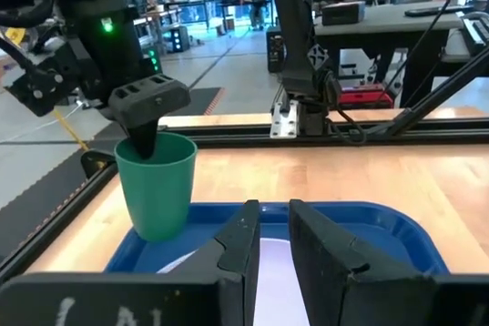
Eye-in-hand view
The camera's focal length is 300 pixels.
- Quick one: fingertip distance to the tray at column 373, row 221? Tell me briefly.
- approx 30.4 cm
